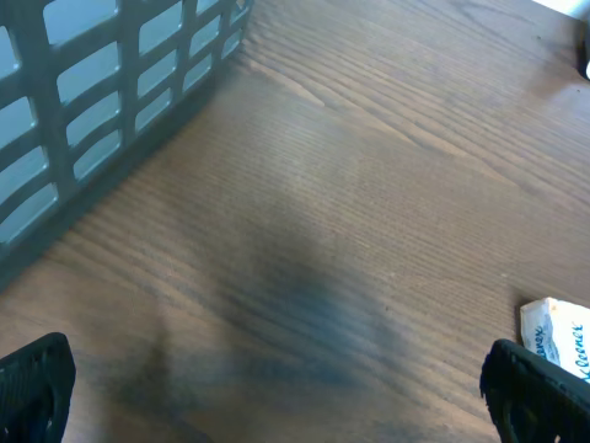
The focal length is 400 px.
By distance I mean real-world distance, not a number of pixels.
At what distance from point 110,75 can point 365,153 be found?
17.8cm

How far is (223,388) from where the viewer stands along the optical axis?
177 mm

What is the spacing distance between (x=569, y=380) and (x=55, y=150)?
0.524ft

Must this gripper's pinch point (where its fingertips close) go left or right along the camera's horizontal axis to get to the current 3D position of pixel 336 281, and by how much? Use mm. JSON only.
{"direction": "right", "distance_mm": 25}

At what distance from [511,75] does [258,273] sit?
1.089 feet

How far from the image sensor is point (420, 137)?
0.302 m

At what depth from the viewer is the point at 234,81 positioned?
0.282m

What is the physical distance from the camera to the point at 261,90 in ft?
0.932

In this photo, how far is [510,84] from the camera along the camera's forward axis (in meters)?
0.375

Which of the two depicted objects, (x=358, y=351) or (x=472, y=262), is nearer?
(x=358, y=351)

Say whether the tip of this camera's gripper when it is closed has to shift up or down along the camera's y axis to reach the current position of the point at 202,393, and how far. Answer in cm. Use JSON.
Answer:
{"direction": "down", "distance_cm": 4.1}

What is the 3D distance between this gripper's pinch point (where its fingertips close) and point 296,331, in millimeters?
106

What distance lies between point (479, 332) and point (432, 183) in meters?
0.103

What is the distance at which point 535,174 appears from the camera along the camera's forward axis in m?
0.314

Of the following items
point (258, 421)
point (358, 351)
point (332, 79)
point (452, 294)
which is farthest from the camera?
point (332, 79)

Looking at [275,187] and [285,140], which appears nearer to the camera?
[275,187]

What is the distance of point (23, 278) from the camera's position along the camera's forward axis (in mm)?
178

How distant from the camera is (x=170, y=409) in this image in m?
0.167

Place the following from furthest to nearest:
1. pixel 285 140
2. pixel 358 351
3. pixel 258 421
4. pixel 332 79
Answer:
1. pixel 332 79
2. pixel 285 140
3. pixel 358 351
4. pixel 258 421

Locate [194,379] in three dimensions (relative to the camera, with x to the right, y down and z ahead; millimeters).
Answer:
(-44, 70, 175)

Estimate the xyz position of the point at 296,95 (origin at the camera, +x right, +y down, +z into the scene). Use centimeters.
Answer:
(0.1, -9.2, 29.1)

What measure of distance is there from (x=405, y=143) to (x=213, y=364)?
0.204 metres

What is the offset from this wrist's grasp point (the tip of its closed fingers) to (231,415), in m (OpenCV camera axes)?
(-0.025, 0.050, 0.077)

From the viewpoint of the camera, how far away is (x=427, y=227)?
25.6cm

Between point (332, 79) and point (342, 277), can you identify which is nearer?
point (342, 277)

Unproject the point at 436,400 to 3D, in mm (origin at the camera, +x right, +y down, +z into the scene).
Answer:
(71, 89, 199)

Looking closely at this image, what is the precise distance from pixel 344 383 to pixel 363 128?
0.177 m
